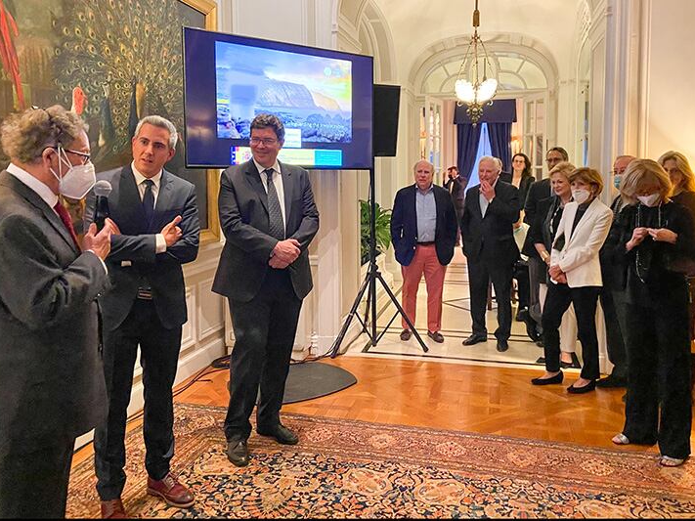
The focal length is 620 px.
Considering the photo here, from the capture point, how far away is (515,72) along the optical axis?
1031 centimetres

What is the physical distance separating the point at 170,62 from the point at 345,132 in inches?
50.9

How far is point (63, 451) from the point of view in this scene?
1769mm

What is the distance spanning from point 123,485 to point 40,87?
1811mm

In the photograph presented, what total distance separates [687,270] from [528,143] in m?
7.97

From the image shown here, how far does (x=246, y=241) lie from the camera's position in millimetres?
2887

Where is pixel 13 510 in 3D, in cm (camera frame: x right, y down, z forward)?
(-88, 66, 163)

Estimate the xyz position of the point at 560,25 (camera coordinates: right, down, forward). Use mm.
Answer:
(2975, -3275, 8551)

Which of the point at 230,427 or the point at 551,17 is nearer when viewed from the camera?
the point at 230,427

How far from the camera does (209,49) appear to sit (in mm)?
3815

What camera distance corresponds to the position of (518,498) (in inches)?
102

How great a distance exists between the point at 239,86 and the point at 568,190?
89.4 inches

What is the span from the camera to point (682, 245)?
110 inches

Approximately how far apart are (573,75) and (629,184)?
21.8 feet

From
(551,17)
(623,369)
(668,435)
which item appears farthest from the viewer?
(551,17)

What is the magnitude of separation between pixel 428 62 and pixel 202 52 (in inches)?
262

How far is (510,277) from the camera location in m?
5.04

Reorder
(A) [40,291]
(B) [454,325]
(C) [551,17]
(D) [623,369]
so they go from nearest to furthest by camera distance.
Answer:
(A) [40,291], (D) [623,369], (B) [454,325], (C) [551,17]

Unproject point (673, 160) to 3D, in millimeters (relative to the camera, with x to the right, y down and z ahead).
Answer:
(1752, -535, 3280)

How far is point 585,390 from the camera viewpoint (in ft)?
13.0

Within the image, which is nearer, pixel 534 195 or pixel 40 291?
pixel 40 291

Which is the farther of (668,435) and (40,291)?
(668,435)

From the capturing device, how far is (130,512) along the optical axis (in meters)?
2.45
